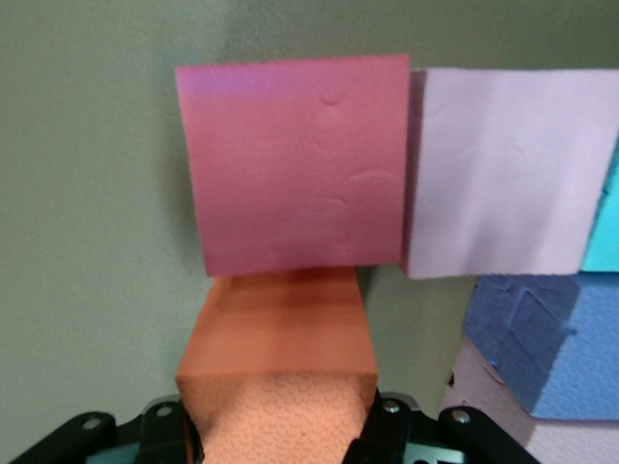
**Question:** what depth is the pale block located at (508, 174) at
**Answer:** 10.8 centimeters

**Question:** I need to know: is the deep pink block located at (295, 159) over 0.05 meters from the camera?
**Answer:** Yes

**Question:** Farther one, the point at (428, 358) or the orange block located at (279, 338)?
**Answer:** The point at (428, 358)

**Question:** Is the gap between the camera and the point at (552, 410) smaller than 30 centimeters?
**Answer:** Yes

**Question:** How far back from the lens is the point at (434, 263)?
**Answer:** 11.6 centimeters

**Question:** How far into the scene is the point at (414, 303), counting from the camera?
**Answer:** 19.5 centimeters

